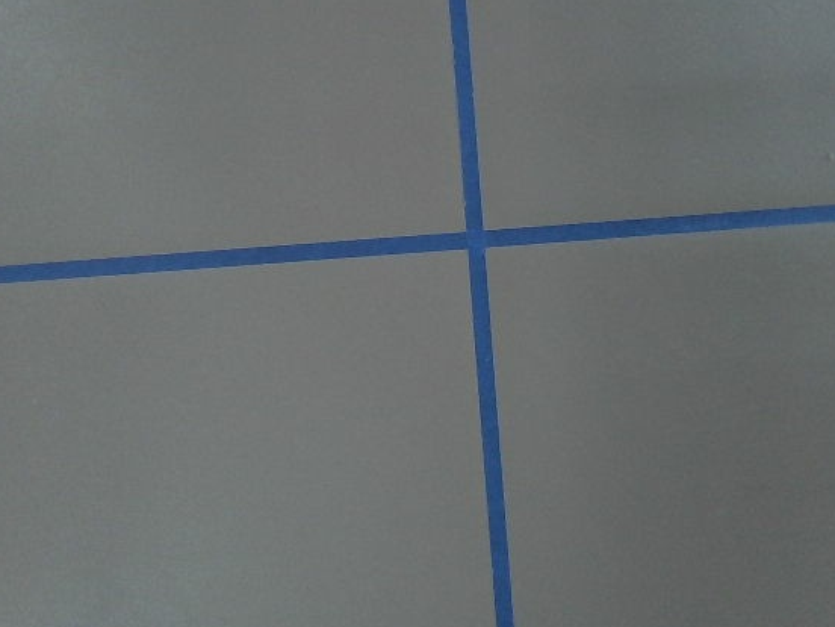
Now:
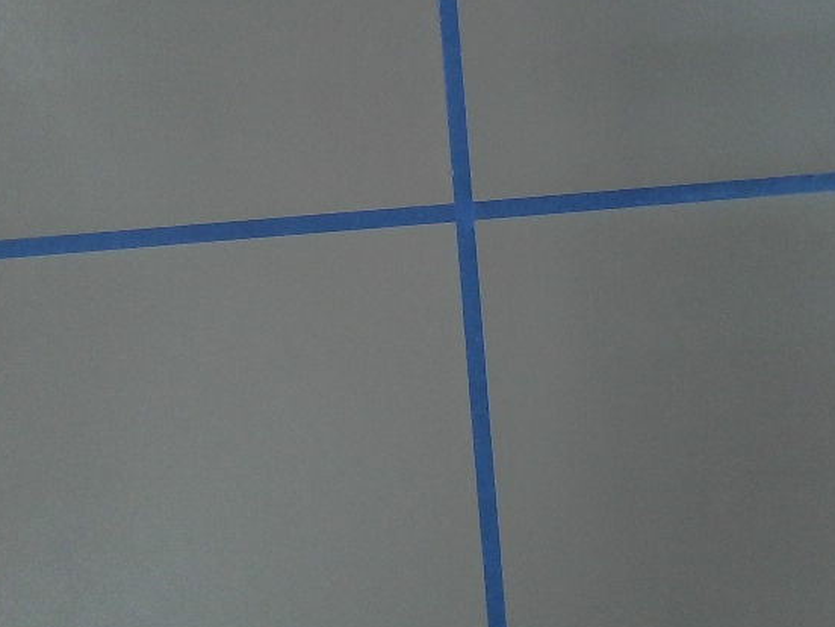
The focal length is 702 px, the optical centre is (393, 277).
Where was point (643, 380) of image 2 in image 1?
[644, 400]
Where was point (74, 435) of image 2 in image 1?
[108, 446]
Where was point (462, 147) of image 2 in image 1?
[473, 180]
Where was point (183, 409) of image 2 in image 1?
[211, 422]
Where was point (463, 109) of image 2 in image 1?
[475, 145]
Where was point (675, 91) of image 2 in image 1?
[672, 129]
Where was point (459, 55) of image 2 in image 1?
[471, 95]
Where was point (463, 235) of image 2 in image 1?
[475, 261]
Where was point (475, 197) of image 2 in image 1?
[486, 226]
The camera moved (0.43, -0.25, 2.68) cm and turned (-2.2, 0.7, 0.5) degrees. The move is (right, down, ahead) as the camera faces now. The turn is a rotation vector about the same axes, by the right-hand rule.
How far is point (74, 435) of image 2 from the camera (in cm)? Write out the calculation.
Same point in image 1: (108, 446)
Lens distortion: small
With the camera's turn undone = (108, 446) rotated by (2.2, -0.7, -0.5) degrees = (102, 421)
Shift in x = 102 - 74 = 28 px
Pixels from centre = 102 - 393 = -291 px
Depth = (focal length * move right - pixels from centre * move ahead) / shift = (702 * 0.43 - (-291) * 2.68) / 28 = (301.86 - (-779.88)) / 28 = 1081.74 / 28 = 38.6 cm
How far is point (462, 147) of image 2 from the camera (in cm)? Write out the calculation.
Same point in image 1: (473, 180)
Lens distortion: small
With the camera's turn undone = (473, 180) rotated by (2.2, -0.7, -0.5) degrees = (464, 152)
Shift in y = 152 - 147 = 5 px, too small to triangulate
Estimated depth ≈ 37.4 cm
